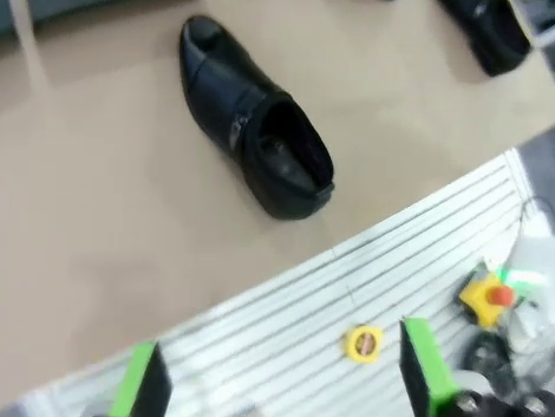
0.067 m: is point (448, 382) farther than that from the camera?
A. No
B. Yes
B.
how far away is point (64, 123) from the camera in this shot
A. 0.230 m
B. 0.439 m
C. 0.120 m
B.
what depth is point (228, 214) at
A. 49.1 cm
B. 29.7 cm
A.
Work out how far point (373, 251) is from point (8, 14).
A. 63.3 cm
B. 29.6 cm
A.
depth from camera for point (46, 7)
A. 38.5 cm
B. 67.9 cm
A.
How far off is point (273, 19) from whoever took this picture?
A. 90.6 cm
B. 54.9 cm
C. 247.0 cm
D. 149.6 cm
B.
